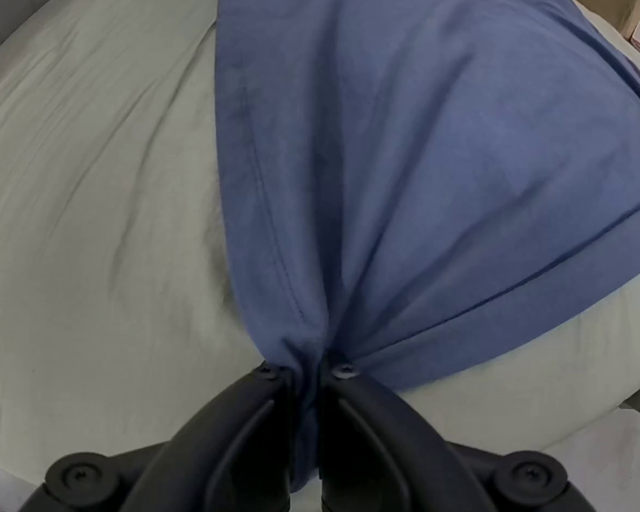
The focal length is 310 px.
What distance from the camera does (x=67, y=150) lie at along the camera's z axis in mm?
145

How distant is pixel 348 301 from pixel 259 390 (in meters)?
0.053

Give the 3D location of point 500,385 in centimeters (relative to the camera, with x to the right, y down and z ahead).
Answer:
(7.4, 5.4, 10.6)

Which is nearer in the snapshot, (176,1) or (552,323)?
(552,323)

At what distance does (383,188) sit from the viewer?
0.447 feet

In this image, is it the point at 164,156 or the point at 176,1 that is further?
the point at 176,1

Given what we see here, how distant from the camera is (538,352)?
0.111 meters

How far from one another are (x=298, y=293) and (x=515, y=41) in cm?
29.3

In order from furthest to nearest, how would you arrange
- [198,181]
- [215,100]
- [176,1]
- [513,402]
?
[176,1] > [215,100] > [198,181] > [513,402]

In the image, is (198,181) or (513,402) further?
(198,181)

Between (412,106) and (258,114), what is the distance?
3.38 inches

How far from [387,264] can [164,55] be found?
0.225 metres

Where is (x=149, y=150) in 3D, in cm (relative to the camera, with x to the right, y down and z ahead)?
(-9.2, -5.6, 14.3)

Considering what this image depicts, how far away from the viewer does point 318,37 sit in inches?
7.03

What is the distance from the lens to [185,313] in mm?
113

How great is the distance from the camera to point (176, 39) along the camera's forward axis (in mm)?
195

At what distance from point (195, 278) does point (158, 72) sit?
0.537 feet

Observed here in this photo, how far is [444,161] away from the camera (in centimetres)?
14.4

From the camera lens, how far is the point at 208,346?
0.109m

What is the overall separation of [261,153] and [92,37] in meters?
0.295

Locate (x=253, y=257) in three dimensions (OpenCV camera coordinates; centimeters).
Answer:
(-2.7, 0.1, 12.2)

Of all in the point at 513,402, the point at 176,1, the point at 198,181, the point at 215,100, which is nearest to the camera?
the point at 513,402

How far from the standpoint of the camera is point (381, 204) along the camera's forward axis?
0.134m
